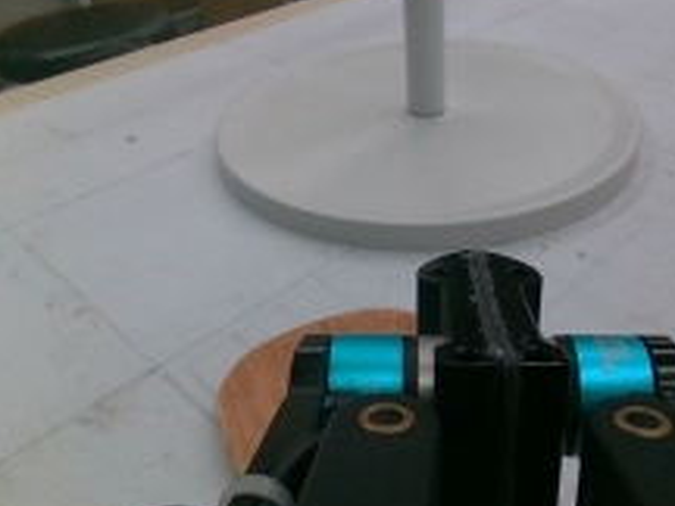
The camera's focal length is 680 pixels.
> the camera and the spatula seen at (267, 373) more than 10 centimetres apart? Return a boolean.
True
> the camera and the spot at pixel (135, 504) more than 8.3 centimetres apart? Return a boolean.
True
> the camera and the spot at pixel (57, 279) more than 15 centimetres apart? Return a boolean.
True
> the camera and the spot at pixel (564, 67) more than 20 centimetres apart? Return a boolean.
True
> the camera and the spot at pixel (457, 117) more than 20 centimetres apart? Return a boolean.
True
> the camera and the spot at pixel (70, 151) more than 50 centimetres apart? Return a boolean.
False
